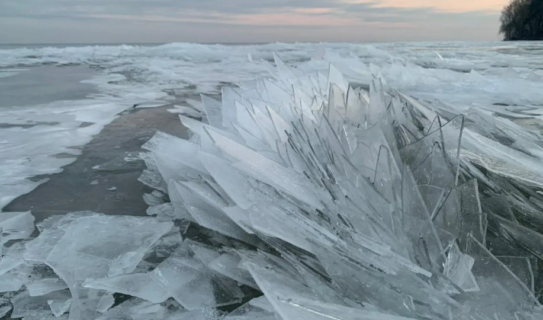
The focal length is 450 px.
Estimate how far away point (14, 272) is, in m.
1.525
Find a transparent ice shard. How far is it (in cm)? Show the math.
Pixel: (267, 169)
Opposite edges: (208, 131), (321, 205)
Apparent size = √((321 − 208)² + (205 − 131)²) = 135 px
Physical size ≈ 48.0 cm
Depth = focal length × physical size ÷ apparent size = 450 × 48.0 ÷ 135 = 160.0 cm
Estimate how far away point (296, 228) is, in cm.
135.2
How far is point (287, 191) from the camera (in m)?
1.523
